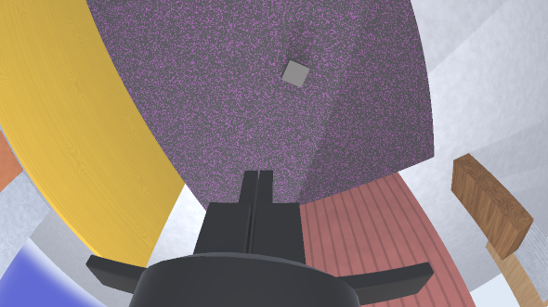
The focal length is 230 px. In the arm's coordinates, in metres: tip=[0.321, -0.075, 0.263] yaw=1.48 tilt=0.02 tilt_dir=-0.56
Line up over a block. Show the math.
Block: pixel (294, 72)
Going straight down, the gripper lands at: (271, 80)
Gap right in the image ≈ 0.034 m
Gap up in the image ≈ 0.016 m
Image right, in the arm's axes = (cos(yaw), sin(yaw)) = (cos(1.48), sin(1.48)) = (0.091, 0.996)
Image up, in the arm's axes = (-sin(yaw), cos(yaw)) = (-0.996, 0.091)
Move = gap right · image right + gap up · image up = 0.034 · (0.091, 0.996) + 0.016 · (-0.996, 0.091) = (-0.013, 0.035) m
Target = tip + move = (0.321, -0.075) + (-0.013, 0.035) = (0.308, -0.040) m
Distance to move = √((-0.013)² + 0.035²) = 0.037 m
Lined up to begin with (within 0.02 m)? 0.037 ≥ 0.02, so no
